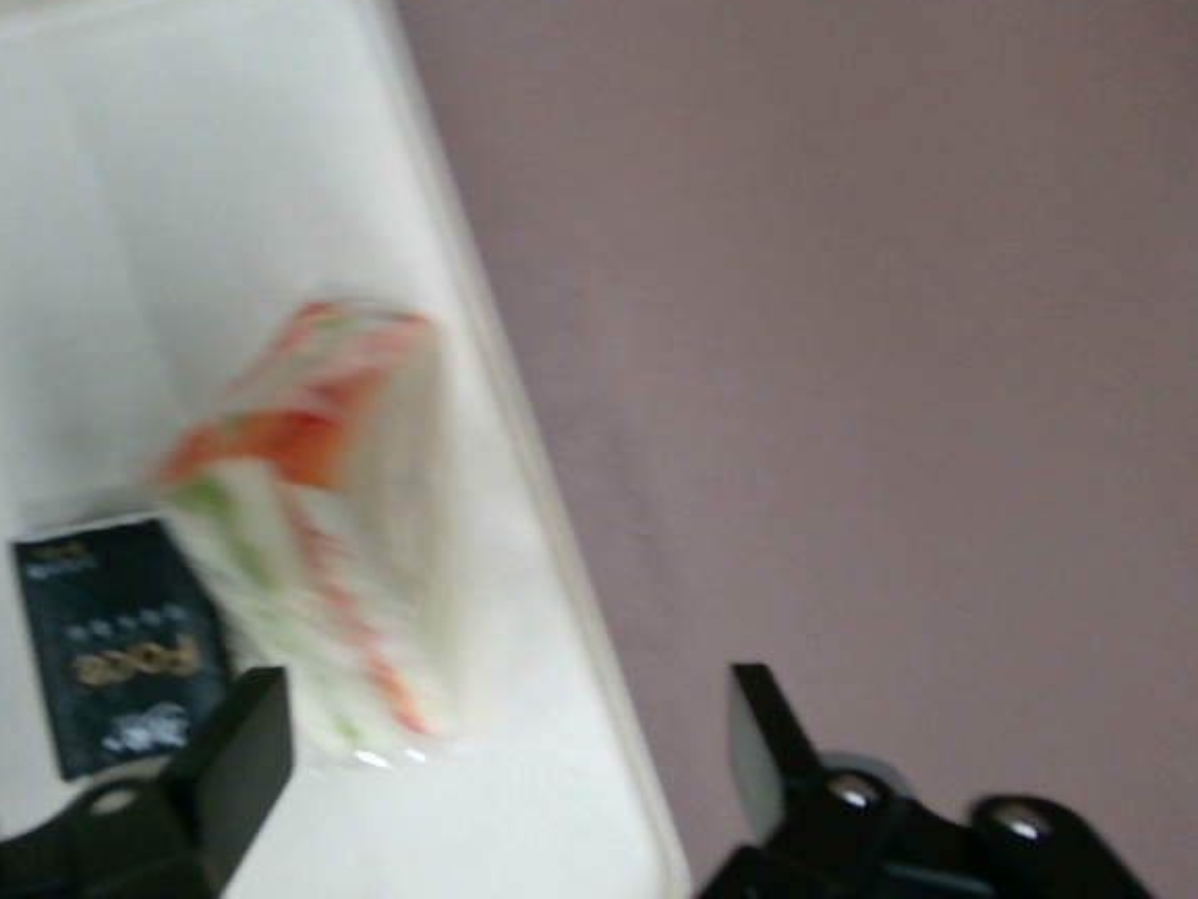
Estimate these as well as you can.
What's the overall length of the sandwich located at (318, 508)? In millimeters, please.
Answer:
142 millimeters
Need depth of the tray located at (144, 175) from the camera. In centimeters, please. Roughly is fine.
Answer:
26 centimeters
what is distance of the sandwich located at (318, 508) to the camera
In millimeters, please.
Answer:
201 millimeters
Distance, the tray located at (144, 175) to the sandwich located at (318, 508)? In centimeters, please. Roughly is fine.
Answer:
14 centimeters
